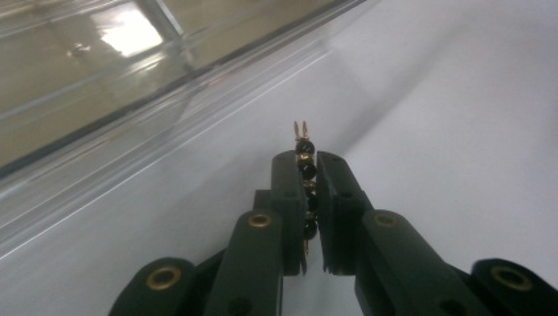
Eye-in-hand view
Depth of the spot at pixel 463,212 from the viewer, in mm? It's 145 mm away.
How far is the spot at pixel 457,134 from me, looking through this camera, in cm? Estimated at 17.2 cm.
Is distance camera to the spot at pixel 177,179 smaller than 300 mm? yes
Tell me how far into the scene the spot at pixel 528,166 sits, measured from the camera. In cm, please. 16.7 cm.
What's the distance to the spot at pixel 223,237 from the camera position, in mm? Roughly 121 mm.
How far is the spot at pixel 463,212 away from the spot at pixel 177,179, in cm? Close to 14.3 cm.
